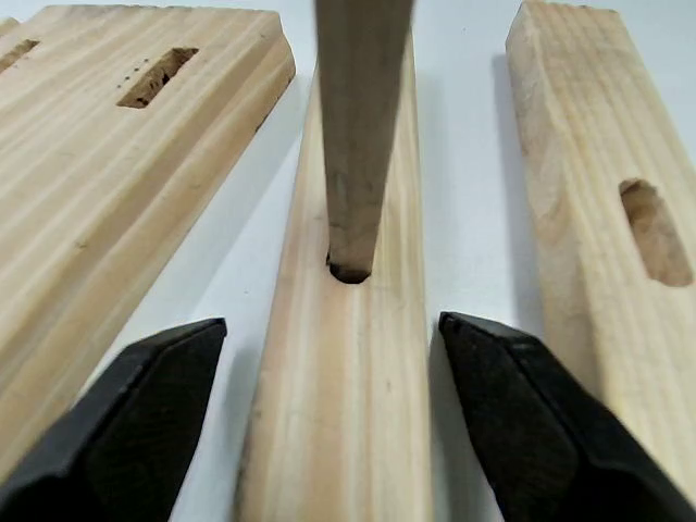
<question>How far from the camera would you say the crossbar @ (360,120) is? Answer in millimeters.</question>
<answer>46 mm</answer>
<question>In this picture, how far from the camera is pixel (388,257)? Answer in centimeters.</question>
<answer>9.0 cm</answer>
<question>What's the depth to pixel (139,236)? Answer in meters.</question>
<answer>0.116 m</answer>
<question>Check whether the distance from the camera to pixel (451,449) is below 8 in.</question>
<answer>Yes</answer>
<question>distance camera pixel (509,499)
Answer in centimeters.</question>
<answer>6.9 cm</answer>
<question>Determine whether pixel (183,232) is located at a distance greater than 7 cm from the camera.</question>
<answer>Yes</answer>
